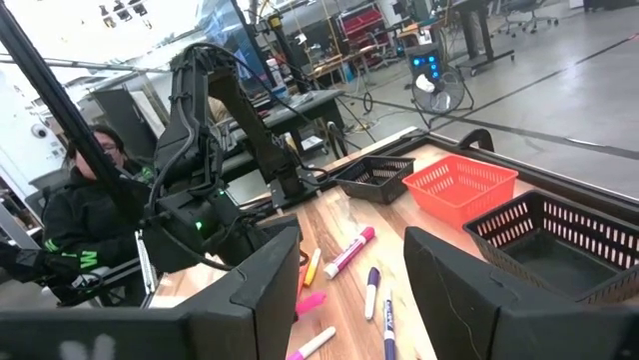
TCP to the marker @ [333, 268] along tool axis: 330 mm
